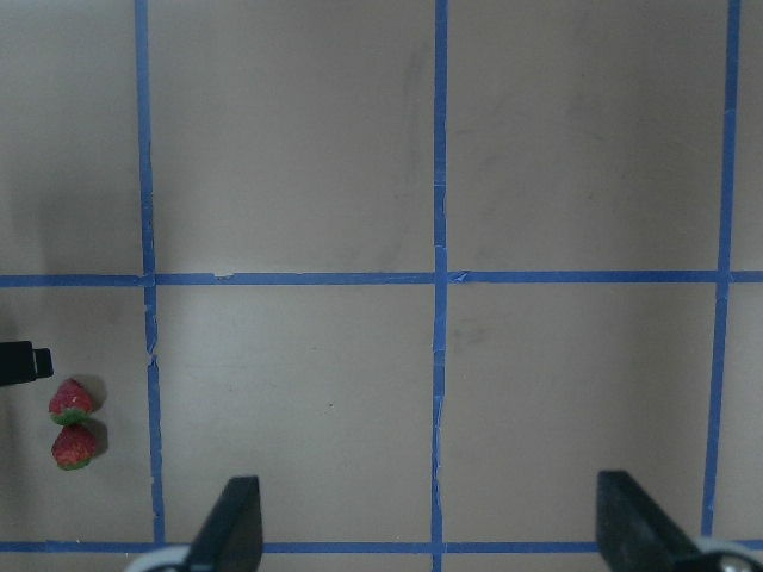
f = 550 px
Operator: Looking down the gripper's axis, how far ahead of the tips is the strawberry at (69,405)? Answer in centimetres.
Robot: About 27.9cm
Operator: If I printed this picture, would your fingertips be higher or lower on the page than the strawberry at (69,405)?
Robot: Lower
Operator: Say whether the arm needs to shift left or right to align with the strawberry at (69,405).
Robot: Left
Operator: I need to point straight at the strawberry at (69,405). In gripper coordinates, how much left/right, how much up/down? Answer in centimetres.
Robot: 27.0cm left, 6.8cm down
